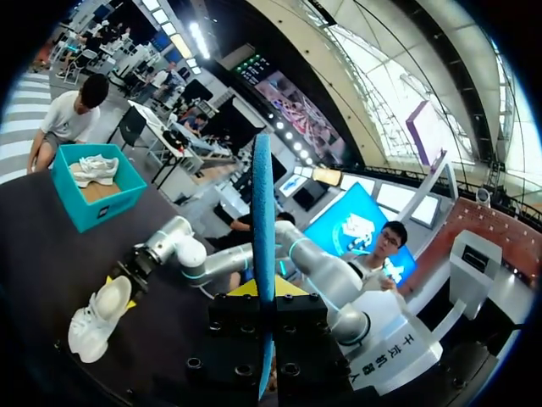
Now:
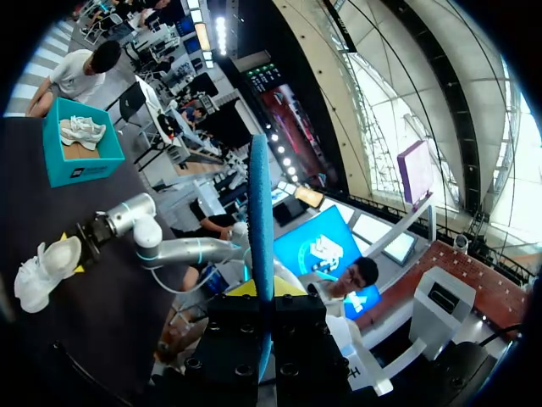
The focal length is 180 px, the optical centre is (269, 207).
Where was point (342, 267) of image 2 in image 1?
[375, 241]
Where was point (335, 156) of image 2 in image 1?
[343, 130]
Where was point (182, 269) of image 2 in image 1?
[228, 277]
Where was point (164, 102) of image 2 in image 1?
[163, 117]
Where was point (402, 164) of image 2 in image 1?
[412, 128]
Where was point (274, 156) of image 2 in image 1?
[284, 143]
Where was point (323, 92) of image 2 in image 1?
[316, 70]
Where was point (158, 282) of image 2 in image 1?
[208, 296]
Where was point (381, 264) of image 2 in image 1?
[411, 231]
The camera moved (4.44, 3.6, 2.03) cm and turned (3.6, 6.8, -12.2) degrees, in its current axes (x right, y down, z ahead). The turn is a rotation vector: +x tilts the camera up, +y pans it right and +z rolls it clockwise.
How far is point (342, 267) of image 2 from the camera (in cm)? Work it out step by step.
In image 1: (375, 241)
Lens distortion: too large to triangulate
Estimated depth ≈ 133.1 cm
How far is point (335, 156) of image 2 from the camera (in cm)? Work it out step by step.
In image 1: (343, 130)
Lens distortion: too large to triangulate
Estimated depth ≈ 601.0 cm
